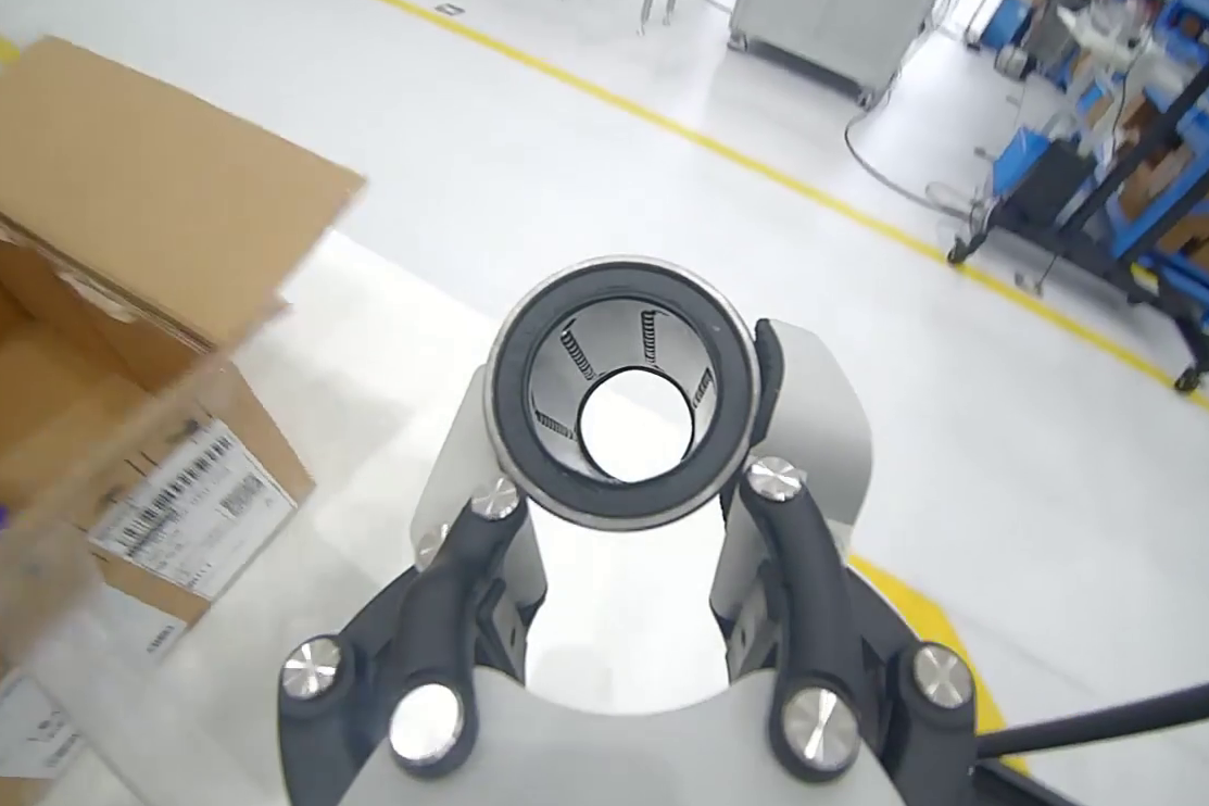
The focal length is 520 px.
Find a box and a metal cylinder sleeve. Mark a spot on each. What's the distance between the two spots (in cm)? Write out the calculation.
Box: at (138, 224), depth ≈ 26.5 cm
Metal cylinder sleeve: at (602, 319), depth ≈ 10.4 cm
Difference in the image plane ≈ 27.3 cm
Depth difference = 26.5 − 10.4 = 16.1 cm
Straight-line distance = √(difference in the image plane² + depth difference²) = √(27.3² + 16.1²) = 31.7 cm
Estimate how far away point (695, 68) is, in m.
2.55
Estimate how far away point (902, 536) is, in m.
1.16
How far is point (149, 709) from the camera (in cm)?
27.4
